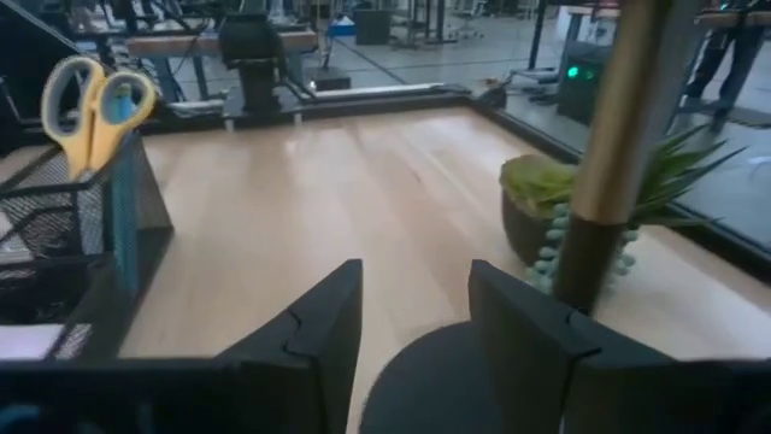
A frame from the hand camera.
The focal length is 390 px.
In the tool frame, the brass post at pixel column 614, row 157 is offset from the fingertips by 4.7 cm right, 3.6 cm up and 0.2 cm forward.
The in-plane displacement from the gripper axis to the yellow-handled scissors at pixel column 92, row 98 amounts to 24.0 cm left and 3.7 cm up.
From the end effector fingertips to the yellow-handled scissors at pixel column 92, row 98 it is 32.6 cm.
